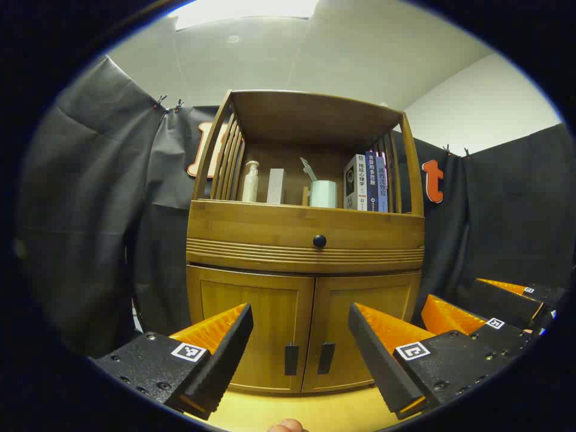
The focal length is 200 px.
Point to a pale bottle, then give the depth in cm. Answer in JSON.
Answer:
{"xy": [251, 181], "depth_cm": 57.6}

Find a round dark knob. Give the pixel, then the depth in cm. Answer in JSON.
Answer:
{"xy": [319, 242], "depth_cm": 33.5}

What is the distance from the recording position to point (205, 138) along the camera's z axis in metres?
0.72

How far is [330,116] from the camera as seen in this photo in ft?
1.66

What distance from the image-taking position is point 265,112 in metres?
0.52

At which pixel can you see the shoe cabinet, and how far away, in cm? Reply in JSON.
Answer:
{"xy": [305, 264], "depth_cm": 34.3}

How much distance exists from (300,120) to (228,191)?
355 millimetres

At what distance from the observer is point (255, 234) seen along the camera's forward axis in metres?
0.35

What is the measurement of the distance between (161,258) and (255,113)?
698 mm

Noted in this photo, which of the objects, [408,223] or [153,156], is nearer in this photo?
[408,223]

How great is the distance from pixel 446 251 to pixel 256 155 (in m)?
1.00

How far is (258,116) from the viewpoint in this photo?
0.54m

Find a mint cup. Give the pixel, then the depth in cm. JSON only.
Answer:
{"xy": [323, 193], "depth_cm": 47.5}

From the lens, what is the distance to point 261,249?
347 mm

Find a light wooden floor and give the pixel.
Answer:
(301, 411)

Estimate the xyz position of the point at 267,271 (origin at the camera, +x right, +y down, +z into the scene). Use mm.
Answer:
(-40, 119, 350)

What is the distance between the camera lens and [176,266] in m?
0.66

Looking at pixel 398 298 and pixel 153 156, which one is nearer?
pixel 398 298

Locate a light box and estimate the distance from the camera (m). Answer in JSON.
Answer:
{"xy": [276, 186], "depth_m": 0.610}

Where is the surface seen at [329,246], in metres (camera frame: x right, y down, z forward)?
(0.075, 0.065, 0.343)

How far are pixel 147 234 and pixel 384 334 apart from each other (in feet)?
2.60

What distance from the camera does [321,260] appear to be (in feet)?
1.12

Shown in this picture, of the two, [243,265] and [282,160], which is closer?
[243,265]
